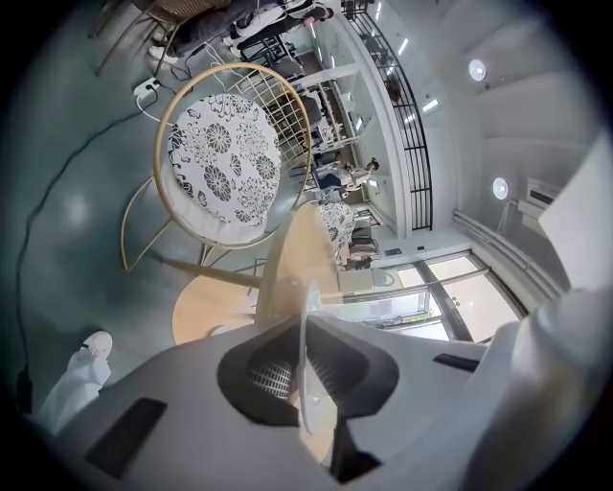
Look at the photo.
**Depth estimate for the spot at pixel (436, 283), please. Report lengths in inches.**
Close to 97.3 inches.

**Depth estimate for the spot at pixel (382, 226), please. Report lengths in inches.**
Close to 186.7 inches.

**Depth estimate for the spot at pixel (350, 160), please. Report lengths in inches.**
Close to 194.4 inches.

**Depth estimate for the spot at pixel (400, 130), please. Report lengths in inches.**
Close to 113.2 inches.

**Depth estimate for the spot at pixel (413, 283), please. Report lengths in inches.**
Close to 109.8 inches.

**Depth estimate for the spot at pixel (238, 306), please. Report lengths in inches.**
Close to 22.0 inches.

